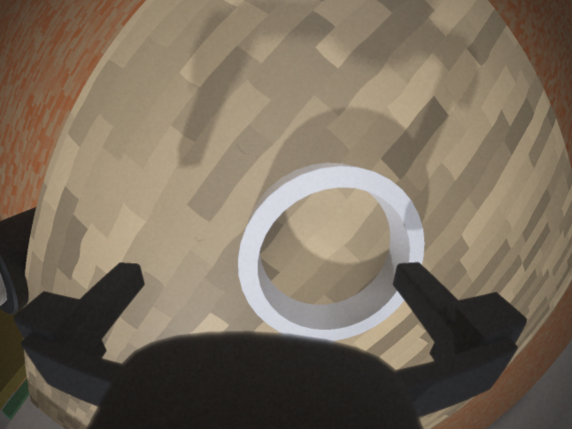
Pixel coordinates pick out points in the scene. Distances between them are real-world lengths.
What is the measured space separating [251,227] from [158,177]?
62 mm

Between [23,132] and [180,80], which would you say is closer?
[180,80]

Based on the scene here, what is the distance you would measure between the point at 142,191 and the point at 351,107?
12.1cm

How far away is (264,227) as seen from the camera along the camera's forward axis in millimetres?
107

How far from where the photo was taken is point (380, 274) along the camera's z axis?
142 mm

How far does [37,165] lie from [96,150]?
1.18 m

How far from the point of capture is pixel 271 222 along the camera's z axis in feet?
0.35

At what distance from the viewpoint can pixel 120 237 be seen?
12.9cm

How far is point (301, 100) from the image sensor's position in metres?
0.12

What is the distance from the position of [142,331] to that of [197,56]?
18.2 cm

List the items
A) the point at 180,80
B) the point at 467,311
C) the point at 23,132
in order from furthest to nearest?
the point at 23,132, the point at 180,80, the point at 467,311

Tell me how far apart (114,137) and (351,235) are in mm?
145

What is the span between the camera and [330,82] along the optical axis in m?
0.11

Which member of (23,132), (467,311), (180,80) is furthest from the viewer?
(23,132)

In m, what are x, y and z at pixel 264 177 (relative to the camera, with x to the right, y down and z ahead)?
(-0.011, -0.019, 0.125)

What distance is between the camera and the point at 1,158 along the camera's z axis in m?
0.67

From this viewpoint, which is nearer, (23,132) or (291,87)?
(291,87)

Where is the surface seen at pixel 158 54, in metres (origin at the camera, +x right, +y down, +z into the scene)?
(-0.068, -0.087, 0.103)

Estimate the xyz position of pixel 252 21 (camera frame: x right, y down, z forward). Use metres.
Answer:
(-0.016, -0.100, 0.103)

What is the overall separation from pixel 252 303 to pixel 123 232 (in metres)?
0.09

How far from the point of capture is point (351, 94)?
0.381ft

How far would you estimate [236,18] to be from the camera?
10.2 cm

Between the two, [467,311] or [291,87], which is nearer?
[467,311]
